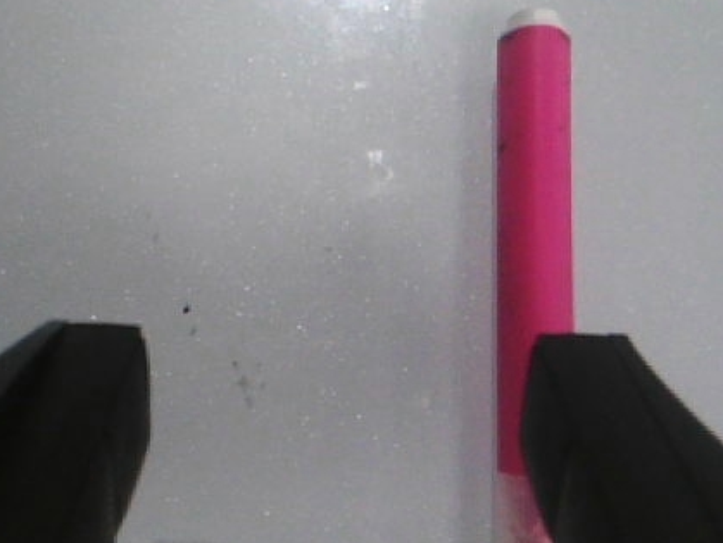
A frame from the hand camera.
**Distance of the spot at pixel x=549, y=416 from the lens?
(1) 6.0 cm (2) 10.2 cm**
(2)

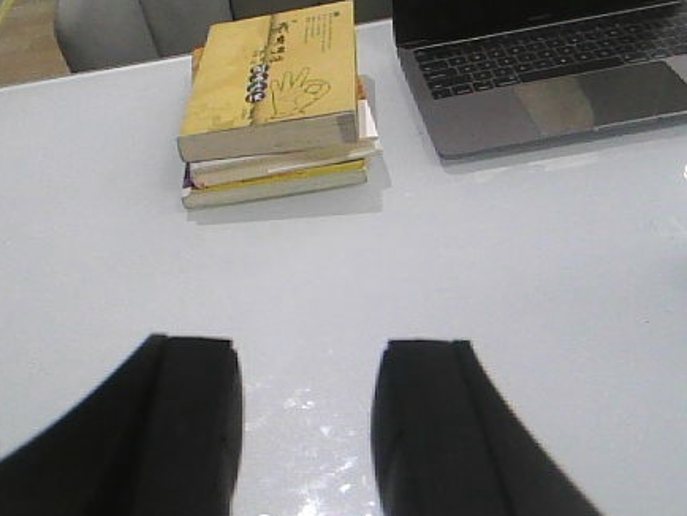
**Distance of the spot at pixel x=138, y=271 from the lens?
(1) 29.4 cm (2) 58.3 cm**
(2)

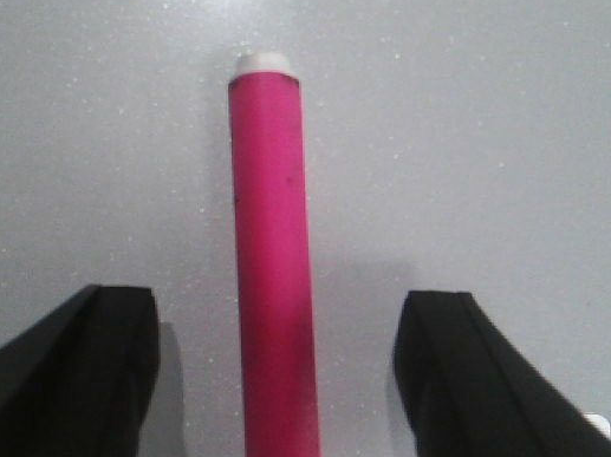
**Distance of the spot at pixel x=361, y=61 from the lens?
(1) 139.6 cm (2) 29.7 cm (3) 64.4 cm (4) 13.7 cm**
(4)

